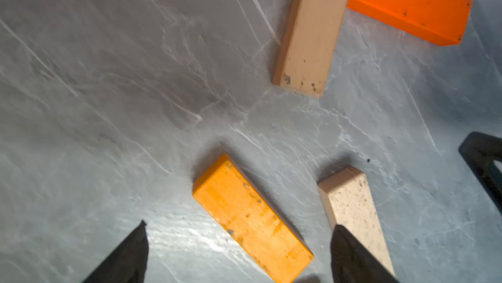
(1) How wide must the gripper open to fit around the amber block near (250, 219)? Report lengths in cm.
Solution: 2.9 cm
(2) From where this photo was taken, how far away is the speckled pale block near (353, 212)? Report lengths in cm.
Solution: 15.3 cm
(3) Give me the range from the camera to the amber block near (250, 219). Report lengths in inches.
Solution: 5.5 in
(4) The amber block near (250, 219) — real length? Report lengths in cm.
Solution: 8.9 cm
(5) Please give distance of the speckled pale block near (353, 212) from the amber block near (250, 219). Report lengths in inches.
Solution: 2.7 in
